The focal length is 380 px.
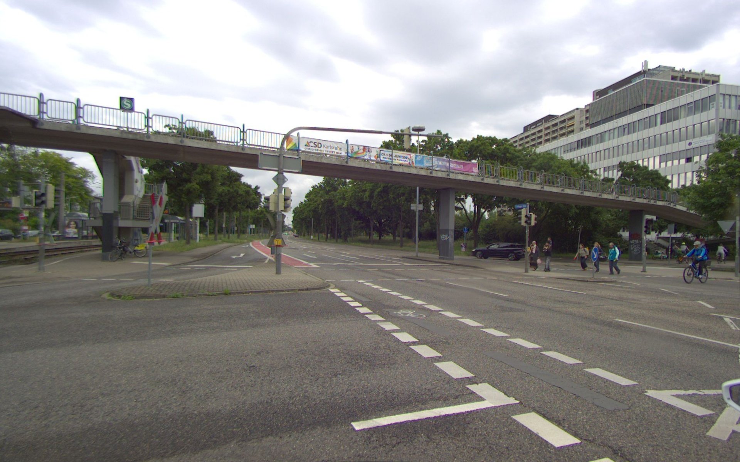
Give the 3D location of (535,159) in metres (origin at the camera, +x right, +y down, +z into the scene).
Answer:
(16.28, -7.15, 38.08)

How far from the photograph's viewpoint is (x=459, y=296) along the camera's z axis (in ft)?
27.4

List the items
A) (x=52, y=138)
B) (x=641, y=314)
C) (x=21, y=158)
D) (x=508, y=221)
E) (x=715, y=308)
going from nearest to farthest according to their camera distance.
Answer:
(x=641, y=314), (x=715, y=308), (x=52, y=138), (x=508, y=221), (x=21, y=158)

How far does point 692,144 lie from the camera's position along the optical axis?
6385cm

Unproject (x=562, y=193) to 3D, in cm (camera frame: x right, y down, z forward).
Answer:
(1536, -312, 3075)

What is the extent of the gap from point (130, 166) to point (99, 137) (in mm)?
5631

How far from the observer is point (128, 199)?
22.4 metres

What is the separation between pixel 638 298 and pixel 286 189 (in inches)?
440

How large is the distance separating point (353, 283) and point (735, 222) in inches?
948

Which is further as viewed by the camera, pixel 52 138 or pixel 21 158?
pixel 21 158

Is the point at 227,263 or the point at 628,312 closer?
the point at 628,312

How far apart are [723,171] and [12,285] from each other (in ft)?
114

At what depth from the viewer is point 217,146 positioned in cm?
1972

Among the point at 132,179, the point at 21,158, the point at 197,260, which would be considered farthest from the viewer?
the point at 21,158

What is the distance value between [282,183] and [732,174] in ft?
101

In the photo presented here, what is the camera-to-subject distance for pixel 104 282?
8.82 m

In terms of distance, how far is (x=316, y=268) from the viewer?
44.5ft

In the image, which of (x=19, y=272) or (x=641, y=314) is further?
(x=19, y=272)

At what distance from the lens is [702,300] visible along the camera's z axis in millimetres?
9170

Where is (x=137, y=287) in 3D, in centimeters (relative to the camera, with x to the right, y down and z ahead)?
(-512, 112, 827)

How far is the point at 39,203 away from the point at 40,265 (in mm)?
2499

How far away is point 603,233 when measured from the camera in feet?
157

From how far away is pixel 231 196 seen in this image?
183 ft
